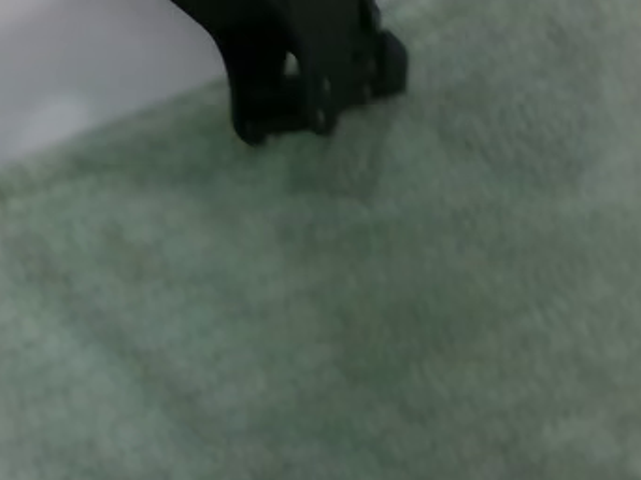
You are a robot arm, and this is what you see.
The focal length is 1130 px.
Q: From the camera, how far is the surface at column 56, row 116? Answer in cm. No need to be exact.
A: 38 centimeters.
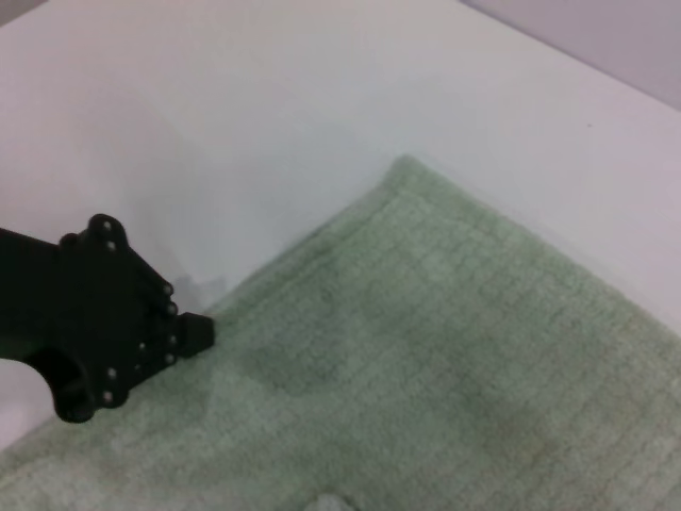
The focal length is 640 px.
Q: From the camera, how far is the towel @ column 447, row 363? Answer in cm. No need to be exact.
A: 30 centimeters.
